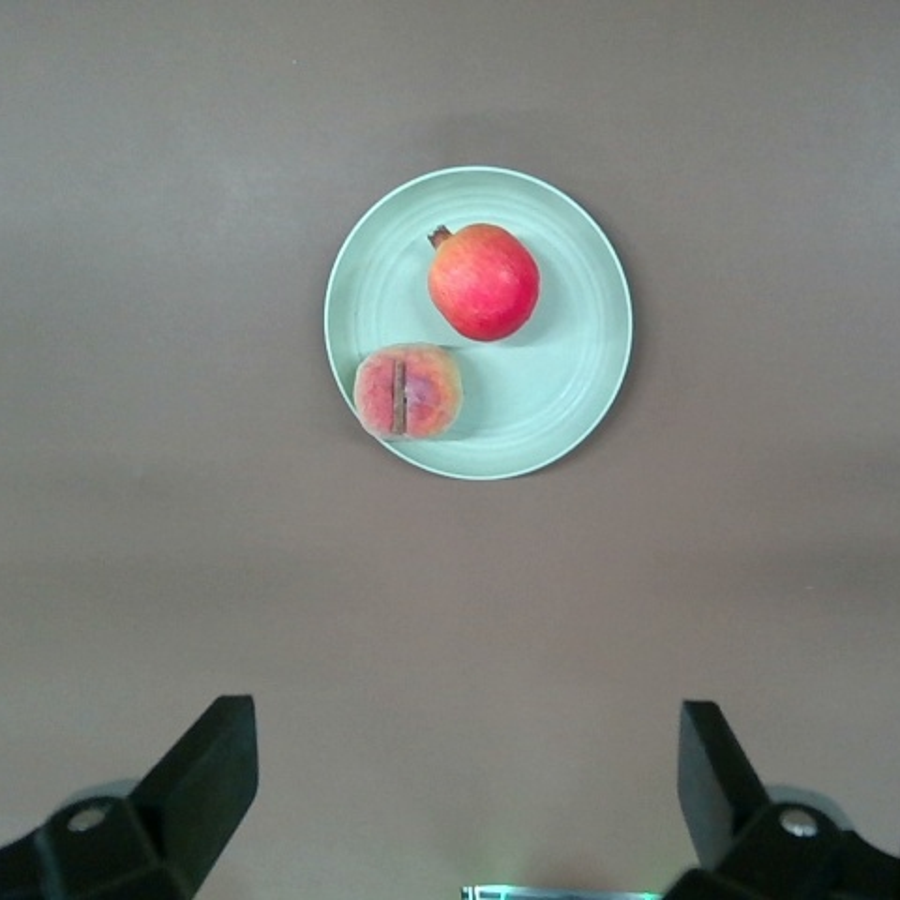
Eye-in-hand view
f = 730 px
the peach seen at 407,383 grasp width ... 73 millimeters.
width across the red fruit seen at 482,282 ... 75 millimeters.
the peach seen at 407,383 depth value ... 500 millimeters.
